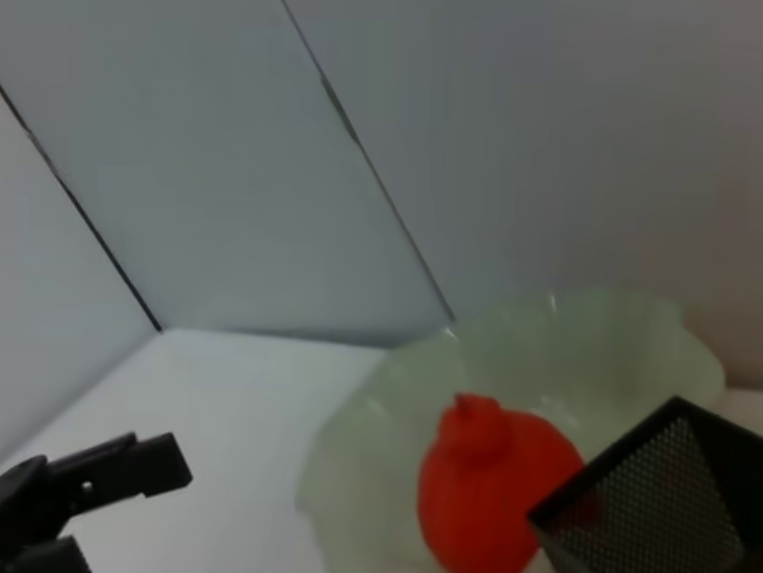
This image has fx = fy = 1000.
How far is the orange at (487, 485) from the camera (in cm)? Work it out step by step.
Real span ≈ 8.2 cm
Opposite edges: (444, 567), (527, 413)
Apparent span = √((527 − 444)² + (567 − 413)²) = 175 px
Distance from the camera = focal length × real span ÷ apparent span = 1000 × 8.2 ÷ 175 = 46.9 cm
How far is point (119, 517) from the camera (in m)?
0.707
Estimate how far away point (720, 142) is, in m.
0.449
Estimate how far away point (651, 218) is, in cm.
50.3
